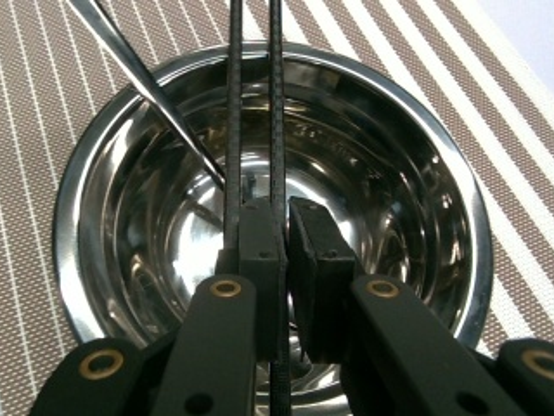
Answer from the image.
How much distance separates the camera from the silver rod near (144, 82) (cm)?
12.4 cm.
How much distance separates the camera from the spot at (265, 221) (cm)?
9.3 cm.
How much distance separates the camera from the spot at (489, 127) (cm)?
20.9 cm.
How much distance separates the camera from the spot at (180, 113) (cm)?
13.2 cm.
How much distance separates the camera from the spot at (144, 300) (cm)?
12.2 cm.
